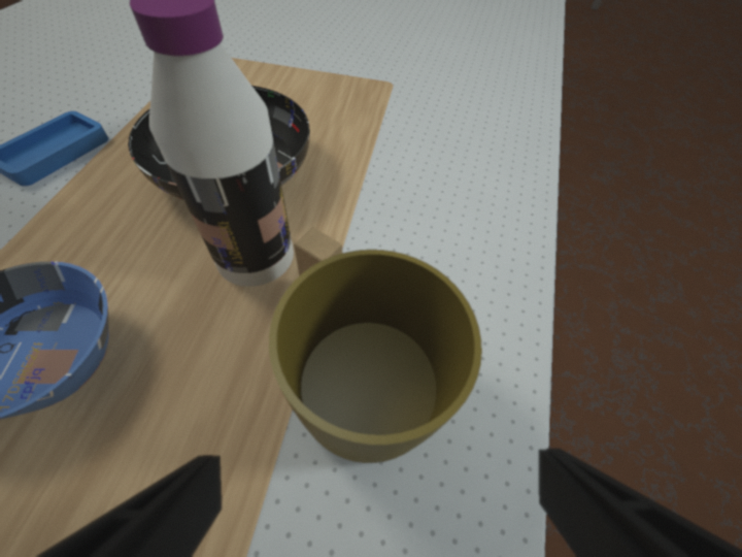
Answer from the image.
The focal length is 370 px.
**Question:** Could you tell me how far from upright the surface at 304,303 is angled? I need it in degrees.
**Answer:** ~2 degrees

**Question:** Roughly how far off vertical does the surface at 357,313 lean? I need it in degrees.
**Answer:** ~5 degrees

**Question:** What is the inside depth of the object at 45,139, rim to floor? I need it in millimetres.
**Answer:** ~8 millimeters

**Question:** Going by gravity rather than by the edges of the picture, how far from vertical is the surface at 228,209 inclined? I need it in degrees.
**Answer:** ~0 degrees

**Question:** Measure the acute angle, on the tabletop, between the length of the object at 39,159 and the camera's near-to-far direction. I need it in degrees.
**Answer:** ~26 degrees

